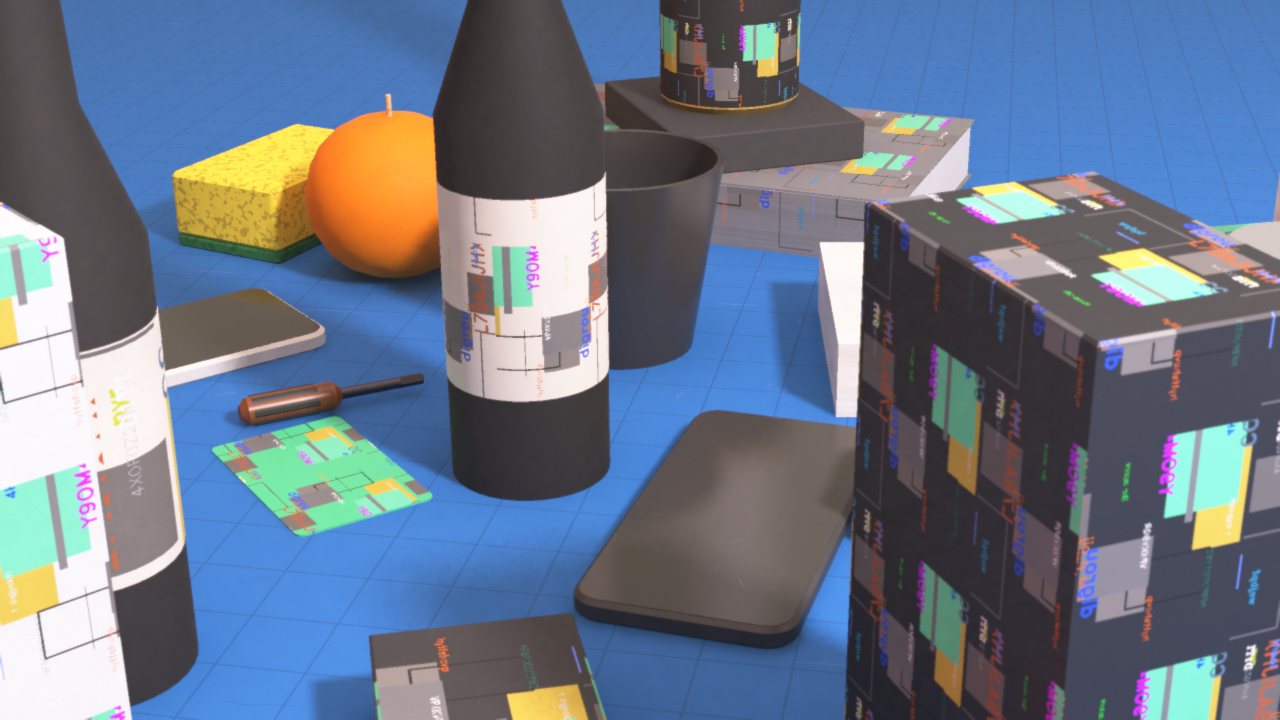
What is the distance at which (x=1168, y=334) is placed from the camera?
35.9cm

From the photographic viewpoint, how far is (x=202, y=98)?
119.4cm

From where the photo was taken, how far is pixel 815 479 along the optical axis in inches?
25.92

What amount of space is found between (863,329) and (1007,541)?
0.241 ft

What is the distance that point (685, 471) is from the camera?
0.665m

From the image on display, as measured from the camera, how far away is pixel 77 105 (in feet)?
1.633

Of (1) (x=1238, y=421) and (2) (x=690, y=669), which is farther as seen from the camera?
(2) (x=690, y=669)

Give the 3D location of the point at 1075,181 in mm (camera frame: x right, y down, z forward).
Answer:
(108, -44, 448)

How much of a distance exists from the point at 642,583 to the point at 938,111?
630mm

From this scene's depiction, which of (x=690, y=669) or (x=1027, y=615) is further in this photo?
(x=690, y=669)

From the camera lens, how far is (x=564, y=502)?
2.171ft

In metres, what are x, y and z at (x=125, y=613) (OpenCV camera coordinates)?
(-0.151, 0.074, 0.532)

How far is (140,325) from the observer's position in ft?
1.681

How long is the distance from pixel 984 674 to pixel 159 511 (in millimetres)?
251

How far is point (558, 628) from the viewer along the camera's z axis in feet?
1.746

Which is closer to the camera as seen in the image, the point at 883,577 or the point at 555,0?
the point at 883,577

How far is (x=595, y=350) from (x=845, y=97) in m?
0.571
